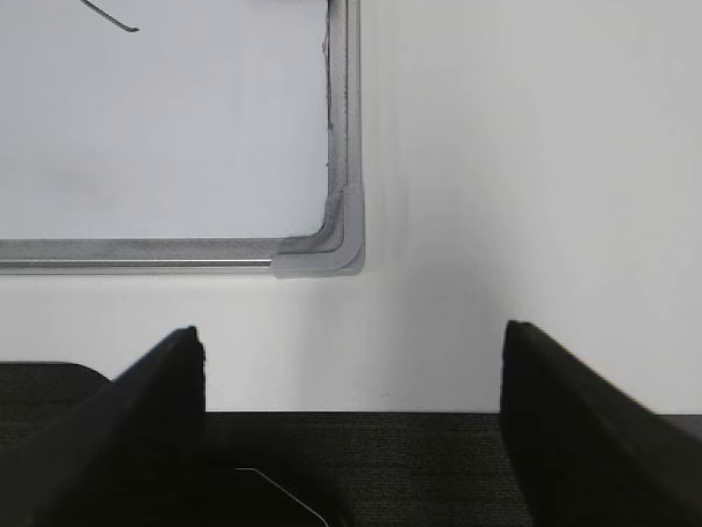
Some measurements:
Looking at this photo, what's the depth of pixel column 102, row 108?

32.7 cm

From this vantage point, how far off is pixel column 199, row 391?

11.7 cm

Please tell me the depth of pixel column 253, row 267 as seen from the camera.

29.4 cm

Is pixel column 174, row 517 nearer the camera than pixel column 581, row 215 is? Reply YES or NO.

YES

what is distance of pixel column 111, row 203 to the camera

31.3 cm

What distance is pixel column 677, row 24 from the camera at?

33.0 cm

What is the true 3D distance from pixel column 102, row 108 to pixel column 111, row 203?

6.0 cm

